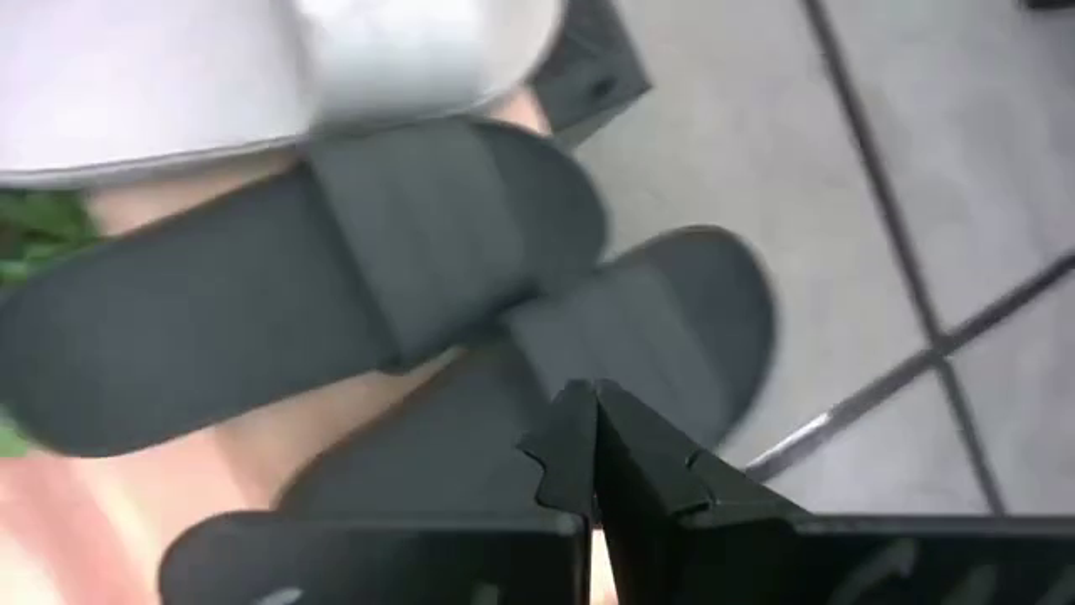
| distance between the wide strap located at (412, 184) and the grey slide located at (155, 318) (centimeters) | 10.3 |
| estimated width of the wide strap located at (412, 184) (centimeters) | 6.3 |
